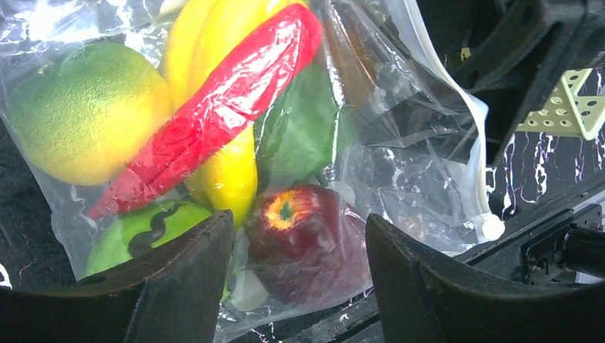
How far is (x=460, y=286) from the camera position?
0.067 m

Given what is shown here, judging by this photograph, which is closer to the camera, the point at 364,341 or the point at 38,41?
the point at 38,41

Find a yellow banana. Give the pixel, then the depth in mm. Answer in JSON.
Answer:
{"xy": [229, 177], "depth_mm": 159}

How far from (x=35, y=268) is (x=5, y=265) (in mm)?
14

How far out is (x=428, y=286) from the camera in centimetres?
7.6

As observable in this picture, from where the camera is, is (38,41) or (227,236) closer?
(227,236)

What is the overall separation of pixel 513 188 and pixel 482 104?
302 millimetres

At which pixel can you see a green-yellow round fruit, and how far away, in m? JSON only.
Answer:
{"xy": [89, 106], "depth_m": 0.156}

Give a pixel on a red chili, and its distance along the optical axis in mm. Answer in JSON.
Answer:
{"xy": [221, 106], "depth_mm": 147}

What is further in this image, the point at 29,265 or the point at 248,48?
the point at 29,265

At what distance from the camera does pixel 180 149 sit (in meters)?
0.145

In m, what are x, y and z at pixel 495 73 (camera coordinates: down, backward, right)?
(-0.043, -0.147, 0.086)

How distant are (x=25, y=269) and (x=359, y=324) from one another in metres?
0.271

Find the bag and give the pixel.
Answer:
[414, 168]

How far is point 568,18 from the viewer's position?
0.129 metres

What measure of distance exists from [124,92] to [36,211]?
0.101m

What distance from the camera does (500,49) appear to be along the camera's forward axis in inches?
5.70

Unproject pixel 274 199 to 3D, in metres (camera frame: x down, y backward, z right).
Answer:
(0.015, -0.177, -0.015)

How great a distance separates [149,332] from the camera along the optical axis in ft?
0.226

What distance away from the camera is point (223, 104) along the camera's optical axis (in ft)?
0.483

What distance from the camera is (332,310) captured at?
0.302 m

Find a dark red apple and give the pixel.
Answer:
(309,238)
